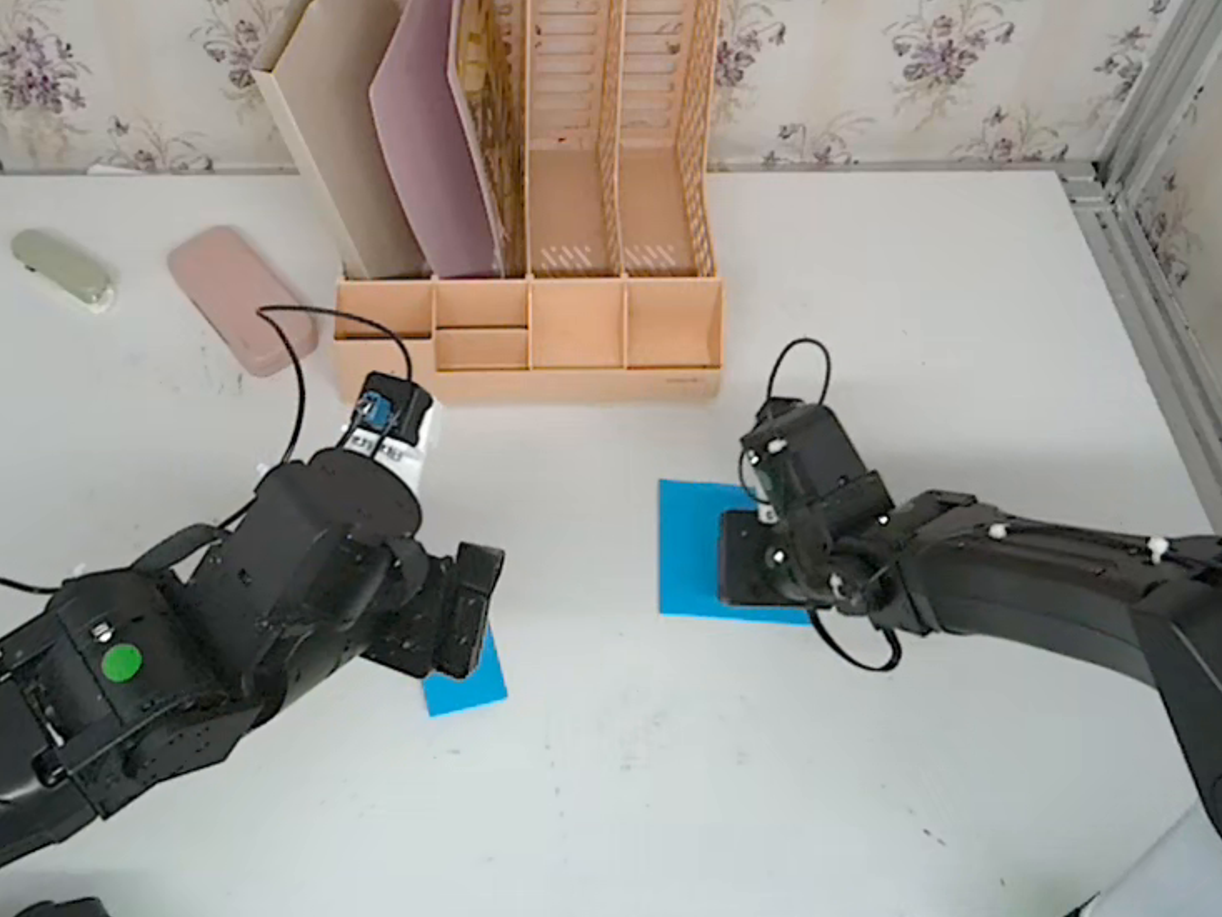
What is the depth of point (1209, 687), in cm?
47.1
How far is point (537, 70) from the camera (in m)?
1.192
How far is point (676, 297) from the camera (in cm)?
102.2
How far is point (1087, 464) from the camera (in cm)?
101.9
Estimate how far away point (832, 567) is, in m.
0.713
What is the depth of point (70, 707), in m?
0.464
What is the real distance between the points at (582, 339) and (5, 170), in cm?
64.2
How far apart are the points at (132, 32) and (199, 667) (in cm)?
80.8
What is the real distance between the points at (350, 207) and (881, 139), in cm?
58.6
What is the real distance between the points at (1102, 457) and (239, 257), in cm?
77.9
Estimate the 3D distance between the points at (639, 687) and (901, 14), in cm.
66.7
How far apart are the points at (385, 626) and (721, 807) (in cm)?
36.5
